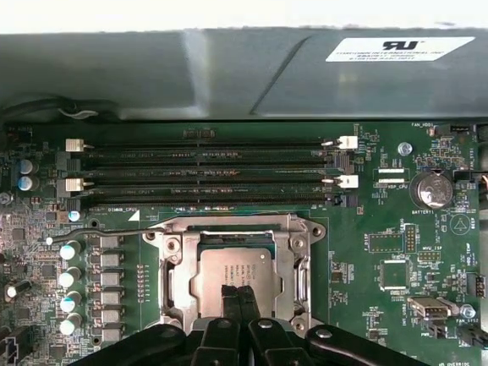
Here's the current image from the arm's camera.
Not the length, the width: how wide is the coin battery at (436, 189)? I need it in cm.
Best guess: 2.3 cm.

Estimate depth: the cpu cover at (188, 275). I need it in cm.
That's 18.1 cm.

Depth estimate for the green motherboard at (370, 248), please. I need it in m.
Close to 0.191 m.

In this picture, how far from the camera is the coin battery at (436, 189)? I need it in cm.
About 18.6 cm from the camera.

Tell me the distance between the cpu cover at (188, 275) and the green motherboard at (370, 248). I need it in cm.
The distance is about 10.5 cm.

